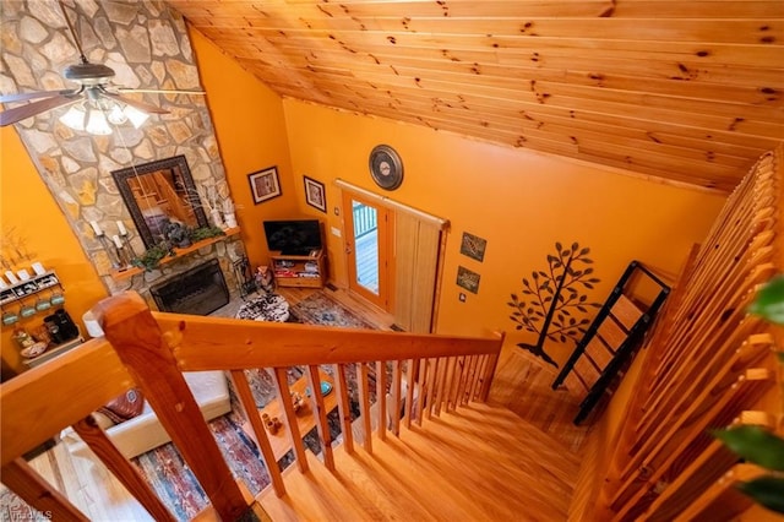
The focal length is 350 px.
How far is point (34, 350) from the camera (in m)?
3.568
